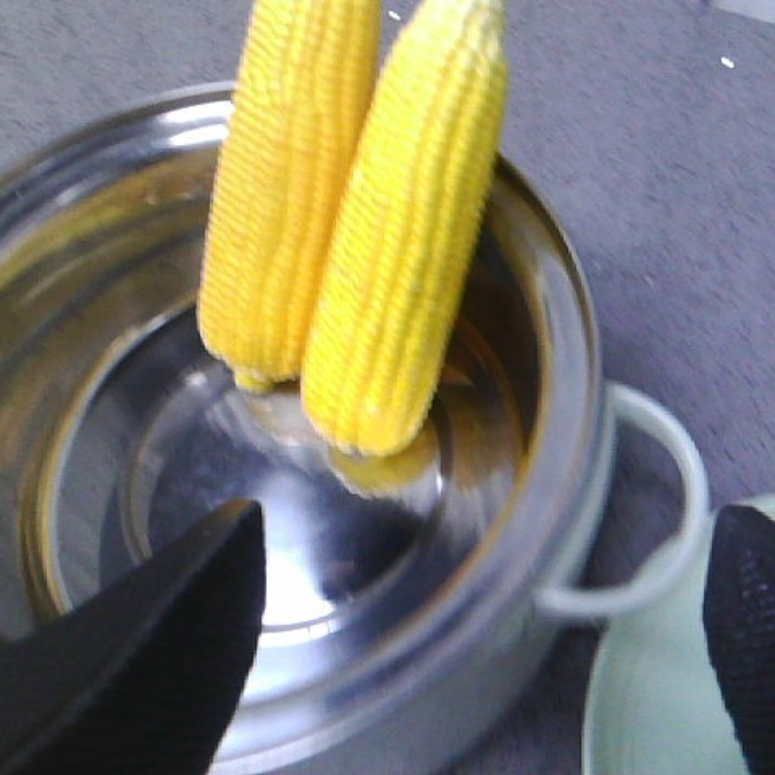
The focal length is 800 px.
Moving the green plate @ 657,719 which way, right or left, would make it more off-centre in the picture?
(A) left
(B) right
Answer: B
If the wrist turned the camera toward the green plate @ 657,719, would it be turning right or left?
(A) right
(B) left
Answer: A
